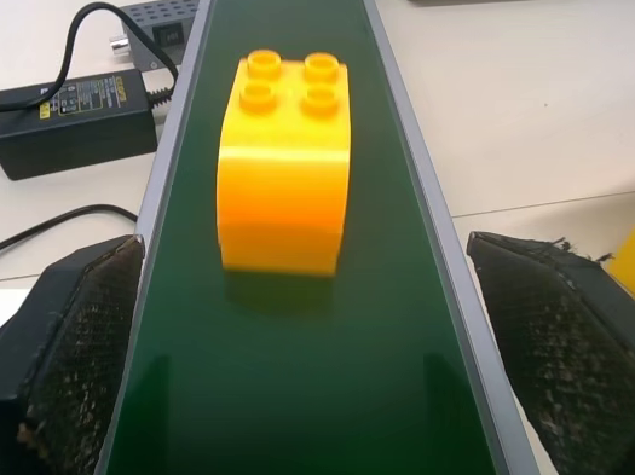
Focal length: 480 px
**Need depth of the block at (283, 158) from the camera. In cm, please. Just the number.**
11.4

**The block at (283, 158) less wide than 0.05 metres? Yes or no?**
yes

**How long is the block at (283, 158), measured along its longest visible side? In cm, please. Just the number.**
6.1

